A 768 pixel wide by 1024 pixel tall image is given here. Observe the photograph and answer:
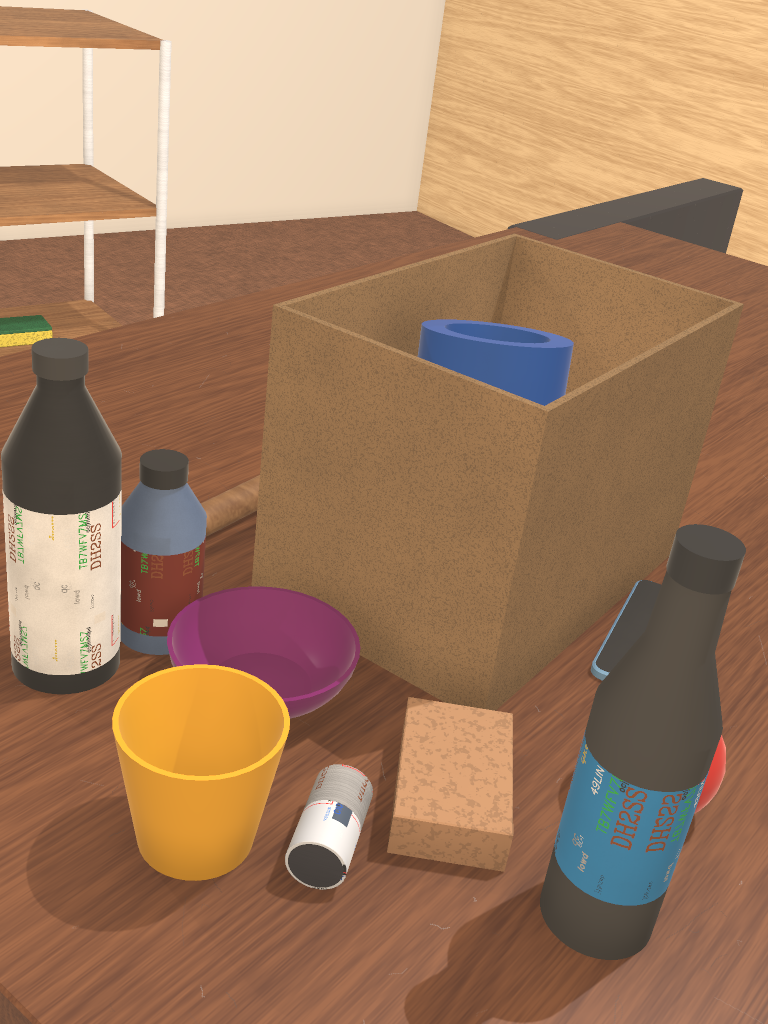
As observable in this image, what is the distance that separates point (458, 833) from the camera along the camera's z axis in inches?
23.66

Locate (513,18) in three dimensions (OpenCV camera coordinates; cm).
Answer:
(51.4, -195.8, 445.1)

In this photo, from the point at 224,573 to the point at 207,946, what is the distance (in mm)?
332

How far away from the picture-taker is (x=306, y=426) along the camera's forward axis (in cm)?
72.4

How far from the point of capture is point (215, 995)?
1.719ft

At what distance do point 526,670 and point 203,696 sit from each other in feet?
0.79

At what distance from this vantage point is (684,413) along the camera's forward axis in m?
0.82

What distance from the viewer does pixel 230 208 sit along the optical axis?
15.032ft

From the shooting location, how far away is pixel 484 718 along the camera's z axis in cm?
67.9

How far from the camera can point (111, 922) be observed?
0.55 meters

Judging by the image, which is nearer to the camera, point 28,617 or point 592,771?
point 592,771

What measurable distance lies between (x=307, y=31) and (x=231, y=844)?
4.37 m

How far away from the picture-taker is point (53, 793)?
62.2cm

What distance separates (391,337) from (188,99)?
12.447 feet

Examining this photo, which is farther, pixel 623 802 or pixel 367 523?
pixel 367 523

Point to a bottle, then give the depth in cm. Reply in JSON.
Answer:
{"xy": [160, 551], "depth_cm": 70.0}

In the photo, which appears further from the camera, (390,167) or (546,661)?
(390,167)

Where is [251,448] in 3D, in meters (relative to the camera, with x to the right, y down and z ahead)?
(-0.120, -0.057, 1.015)
